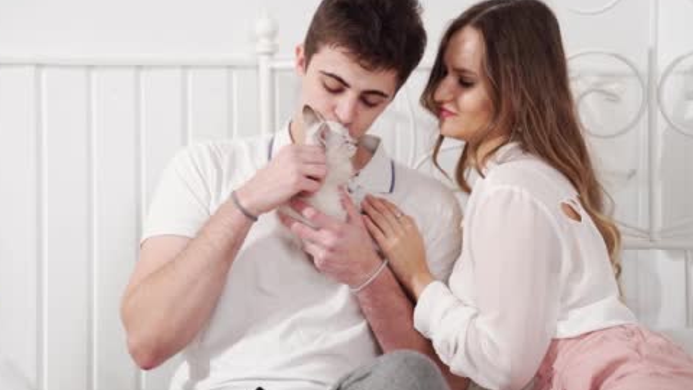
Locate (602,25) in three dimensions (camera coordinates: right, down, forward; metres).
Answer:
(0.60, -0.40, 2.30)

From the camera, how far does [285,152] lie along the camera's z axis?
1381 millimetres

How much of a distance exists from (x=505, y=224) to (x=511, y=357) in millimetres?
178

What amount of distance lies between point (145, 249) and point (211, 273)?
16 centimetres

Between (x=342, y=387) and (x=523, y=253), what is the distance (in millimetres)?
321

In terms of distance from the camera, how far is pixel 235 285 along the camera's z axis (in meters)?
1.47

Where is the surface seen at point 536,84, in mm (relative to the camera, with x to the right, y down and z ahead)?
(288, -168, 1494)

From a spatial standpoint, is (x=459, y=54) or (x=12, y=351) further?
(x=12, y=351)

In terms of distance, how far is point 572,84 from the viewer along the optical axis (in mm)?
2102

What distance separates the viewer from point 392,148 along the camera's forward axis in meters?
2.10

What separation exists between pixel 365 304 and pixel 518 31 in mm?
475

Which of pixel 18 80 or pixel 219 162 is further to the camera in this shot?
pixel 18 80

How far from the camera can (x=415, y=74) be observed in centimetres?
208

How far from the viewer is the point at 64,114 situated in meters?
1.86

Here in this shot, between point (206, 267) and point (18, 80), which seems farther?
point (18, 80)

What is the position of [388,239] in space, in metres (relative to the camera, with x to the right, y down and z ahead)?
(0.06, 0.07, 1.48)

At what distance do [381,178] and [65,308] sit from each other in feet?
2.30

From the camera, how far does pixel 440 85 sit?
1557 mm

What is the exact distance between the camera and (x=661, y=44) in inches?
91.0

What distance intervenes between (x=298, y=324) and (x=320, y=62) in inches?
15.4

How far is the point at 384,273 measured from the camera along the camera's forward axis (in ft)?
4.76
